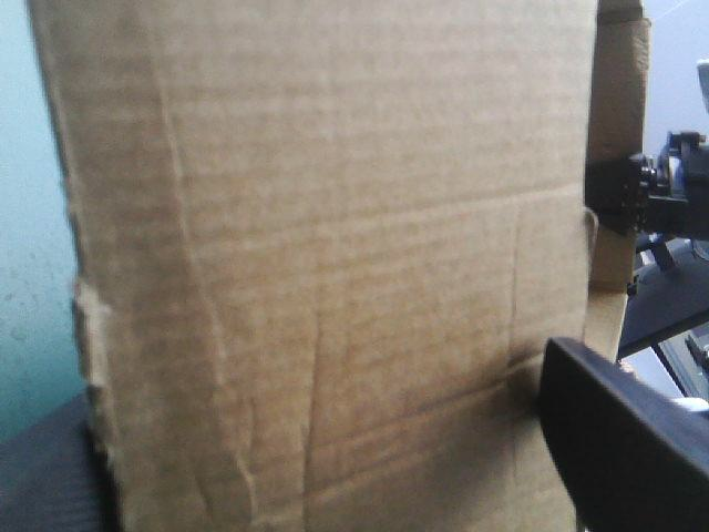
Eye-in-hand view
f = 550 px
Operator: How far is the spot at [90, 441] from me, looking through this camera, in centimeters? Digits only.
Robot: 9
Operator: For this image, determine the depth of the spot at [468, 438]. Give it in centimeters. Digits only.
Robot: 12
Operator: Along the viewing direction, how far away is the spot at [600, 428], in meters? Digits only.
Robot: 0.09
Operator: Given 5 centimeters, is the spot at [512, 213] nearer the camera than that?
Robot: No
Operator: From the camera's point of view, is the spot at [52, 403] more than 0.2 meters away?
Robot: Yes
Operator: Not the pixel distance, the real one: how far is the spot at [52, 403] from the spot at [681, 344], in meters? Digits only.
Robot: 2.19
